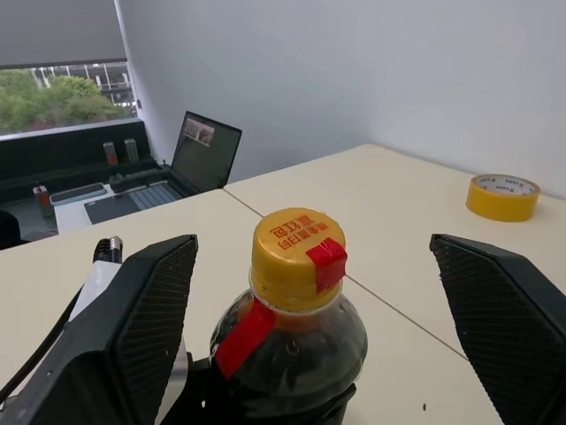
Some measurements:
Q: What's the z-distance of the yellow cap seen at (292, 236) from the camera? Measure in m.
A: 0.096
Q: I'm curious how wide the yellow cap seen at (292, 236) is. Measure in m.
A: 0.025
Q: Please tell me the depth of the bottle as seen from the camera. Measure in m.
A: 0.109
